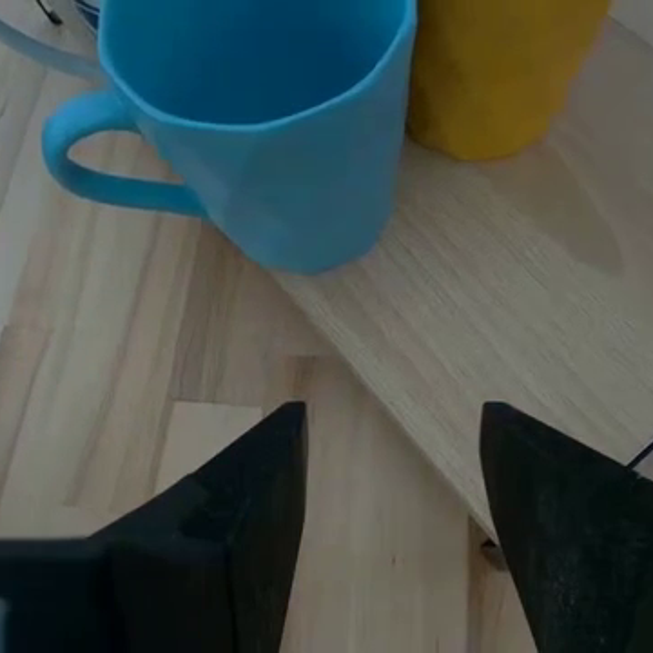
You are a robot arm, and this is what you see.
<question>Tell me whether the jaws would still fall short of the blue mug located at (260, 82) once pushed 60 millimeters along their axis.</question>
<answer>yes</answer>
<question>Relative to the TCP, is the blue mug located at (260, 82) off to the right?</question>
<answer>no</answer>
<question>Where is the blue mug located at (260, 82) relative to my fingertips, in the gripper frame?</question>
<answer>left by 44 millimeters, then up by 68 millimeters, then forward by 141 millimeters</answer>
